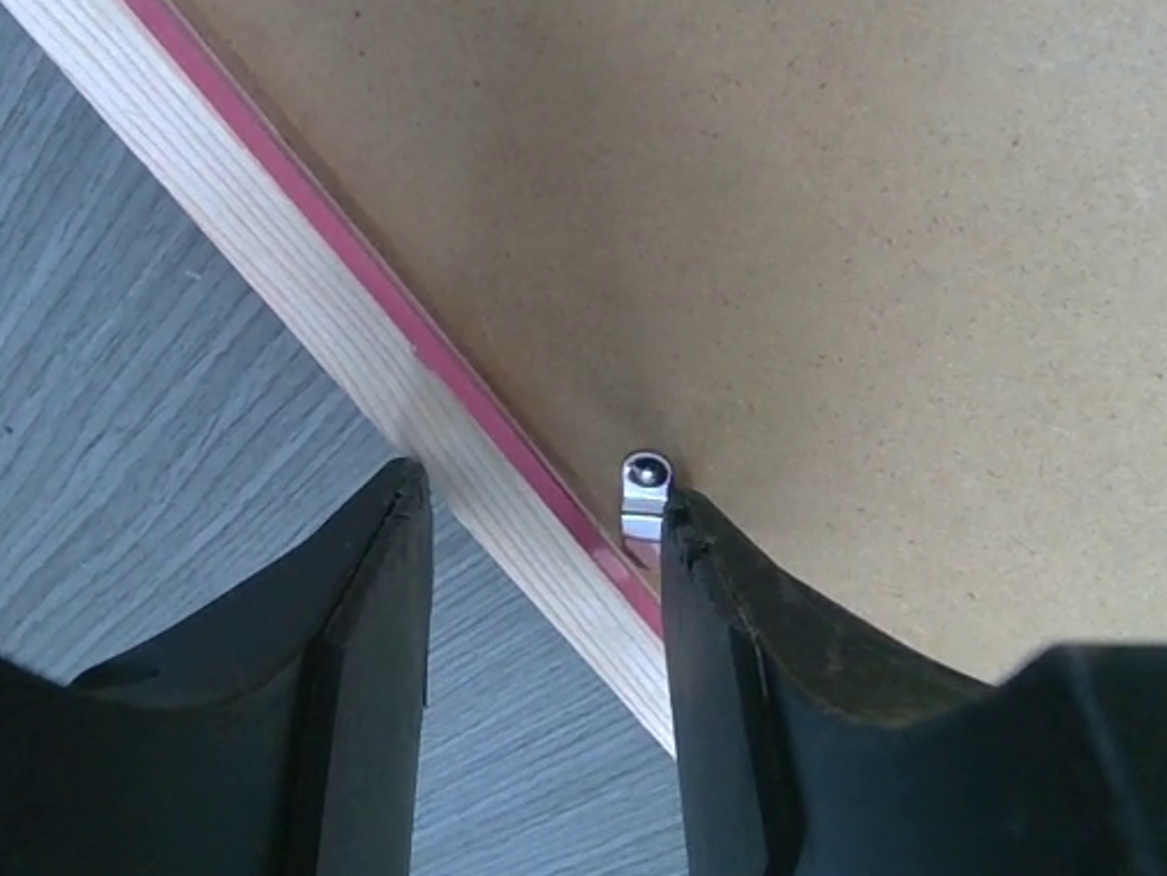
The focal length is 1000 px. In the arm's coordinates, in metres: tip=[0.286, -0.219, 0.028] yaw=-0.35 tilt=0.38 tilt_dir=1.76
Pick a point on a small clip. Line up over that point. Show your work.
Small clip: pixel (645, 484)
Going straight down, the gripper lands at: (556, 503)
Error right in the picture: about 0.013 m
Error up in the picture: about 0.003 m
Picture right, in the arm's axes = (cos(yaw), sin(yaw)) = (cos(-0.35), sin(-0.35)) = (0.939, -0.343)
Picture up, in the arm's axes = (-sin(yaw), cos(yaw)) = (0.343, 0.939)
Move = error right * picture right + error up * picture up = 0.013 * (0.939, -0.343) + 0.003 * (0.343, 0.939) = (0.013, -0.002) m
Target = tip + move = (0.286, -0.219) + (0.013, -0.002) = (0.299, -0.221) m
Length of the move = sqrt(0.013^2 + (-0.002)^2) = 0.013 m
Already lined up (within 0.02 m)? 0.013 < 0.02, so yes
